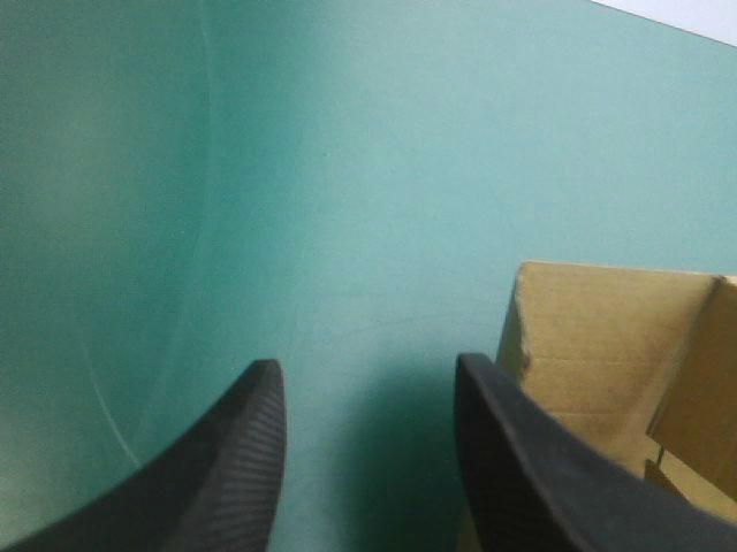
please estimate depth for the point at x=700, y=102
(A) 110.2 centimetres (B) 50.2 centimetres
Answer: B
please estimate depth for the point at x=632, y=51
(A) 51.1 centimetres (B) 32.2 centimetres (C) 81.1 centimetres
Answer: A
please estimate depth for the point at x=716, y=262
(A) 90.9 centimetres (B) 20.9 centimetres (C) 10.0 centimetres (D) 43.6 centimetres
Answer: D
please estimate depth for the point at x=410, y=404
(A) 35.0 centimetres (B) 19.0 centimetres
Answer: A
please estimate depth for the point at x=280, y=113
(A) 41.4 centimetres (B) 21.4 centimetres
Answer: A
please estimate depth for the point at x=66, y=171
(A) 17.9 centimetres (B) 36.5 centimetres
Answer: B
